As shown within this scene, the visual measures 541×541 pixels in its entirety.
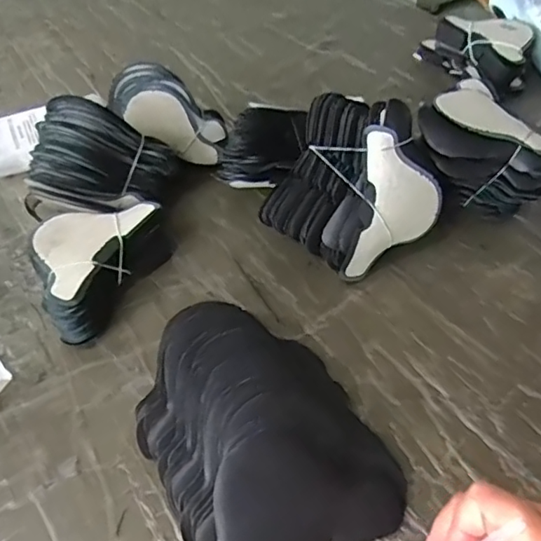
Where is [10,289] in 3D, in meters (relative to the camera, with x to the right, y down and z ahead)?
(-0.246, 0.018, 0.515)

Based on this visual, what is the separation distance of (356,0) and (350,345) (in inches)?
26.72

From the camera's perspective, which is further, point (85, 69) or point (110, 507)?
point (85, 69)

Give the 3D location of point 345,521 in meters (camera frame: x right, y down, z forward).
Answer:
(0.048, 0.161, 0.350)

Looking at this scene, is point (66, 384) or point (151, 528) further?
point (66, 384)

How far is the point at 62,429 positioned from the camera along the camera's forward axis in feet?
1.36

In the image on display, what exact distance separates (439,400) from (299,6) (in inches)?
29.82

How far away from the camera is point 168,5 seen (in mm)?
937

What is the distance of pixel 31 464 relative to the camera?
1.300 ft

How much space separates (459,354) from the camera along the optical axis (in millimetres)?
445

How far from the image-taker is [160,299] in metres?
0.50

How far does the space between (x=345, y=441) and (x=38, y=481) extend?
0.716 ft

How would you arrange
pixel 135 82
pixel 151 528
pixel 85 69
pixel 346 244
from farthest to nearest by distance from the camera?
pixel 85 69 > pixel 135 82 > pixel 346 244 > pixel 151 528

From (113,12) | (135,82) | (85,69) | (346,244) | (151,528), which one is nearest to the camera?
(151,528)

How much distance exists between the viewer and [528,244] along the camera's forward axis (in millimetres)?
524

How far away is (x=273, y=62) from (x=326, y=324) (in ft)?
1.54

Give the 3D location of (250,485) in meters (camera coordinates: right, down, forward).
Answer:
(-0.013, 0.137, 0.348)

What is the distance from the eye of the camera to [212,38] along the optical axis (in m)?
0.82

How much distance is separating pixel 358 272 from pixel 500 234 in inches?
6.29

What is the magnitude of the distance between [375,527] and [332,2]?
841 mm

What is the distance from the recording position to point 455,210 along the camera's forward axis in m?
0.56

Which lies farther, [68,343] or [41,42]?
[41,42]

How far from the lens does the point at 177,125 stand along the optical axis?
1.906 ft
